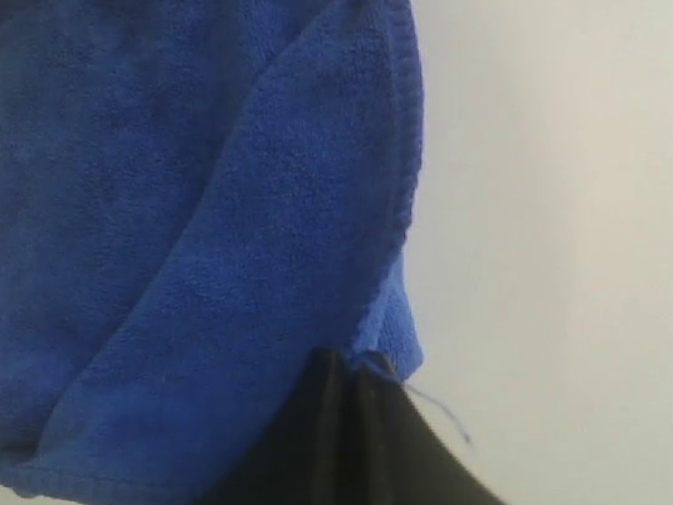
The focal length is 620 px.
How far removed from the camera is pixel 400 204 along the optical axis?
143 millimetres

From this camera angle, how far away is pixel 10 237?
0.616ft

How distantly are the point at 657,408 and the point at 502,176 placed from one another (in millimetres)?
78

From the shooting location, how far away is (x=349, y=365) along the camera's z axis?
10.8cm

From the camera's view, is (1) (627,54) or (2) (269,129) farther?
(1) (627,54)

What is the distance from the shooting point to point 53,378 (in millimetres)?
171

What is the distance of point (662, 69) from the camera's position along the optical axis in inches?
7.16

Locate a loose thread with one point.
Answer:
(454,418)

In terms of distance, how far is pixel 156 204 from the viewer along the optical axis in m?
0.183

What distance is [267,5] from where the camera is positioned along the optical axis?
0.176 meters

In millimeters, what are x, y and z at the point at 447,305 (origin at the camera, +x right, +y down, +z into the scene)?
(34, 16, 189)

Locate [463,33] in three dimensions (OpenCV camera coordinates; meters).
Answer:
(0.041, -0.070, 0.196)

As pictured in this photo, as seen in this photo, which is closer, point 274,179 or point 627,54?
point 274,179

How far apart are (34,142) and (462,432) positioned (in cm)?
15.6

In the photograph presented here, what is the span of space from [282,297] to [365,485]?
67mm

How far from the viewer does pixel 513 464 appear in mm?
180

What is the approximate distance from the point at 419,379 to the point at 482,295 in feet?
0.104
